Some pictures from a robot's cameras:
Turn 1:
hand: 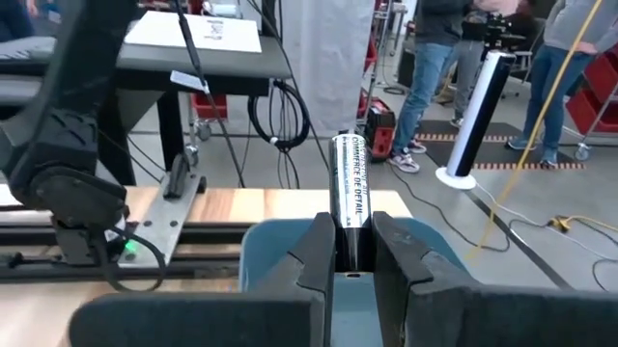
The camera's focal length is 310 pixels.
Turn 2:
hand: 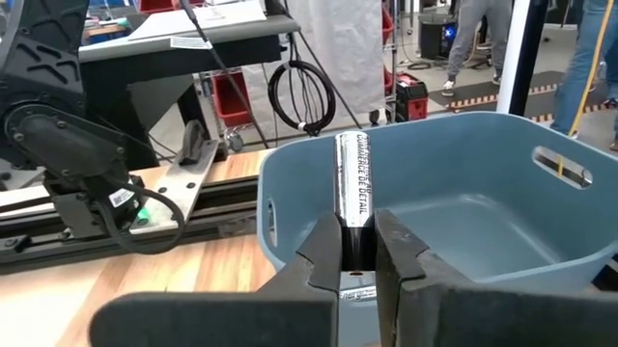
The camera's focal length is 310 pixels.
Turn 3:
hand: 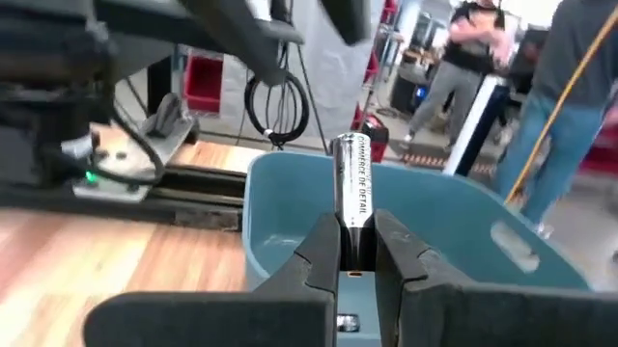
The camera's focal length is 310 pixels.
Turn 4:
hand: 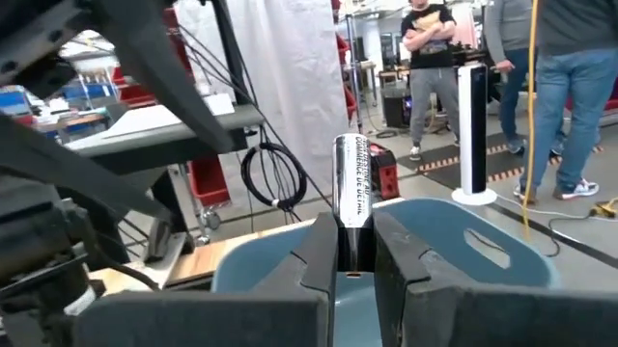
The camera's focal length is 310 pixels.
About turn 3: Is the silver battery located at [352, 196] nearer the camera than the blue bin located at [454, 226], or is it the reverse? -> the silver battery
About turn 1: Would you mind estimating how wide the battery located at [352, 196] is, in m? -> approx. 0.014 m
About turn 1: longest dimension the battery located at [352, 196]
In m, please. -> approx. 0.049 m
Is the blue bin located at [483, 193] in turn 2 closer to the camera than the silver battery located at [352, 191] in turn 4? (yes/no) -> no
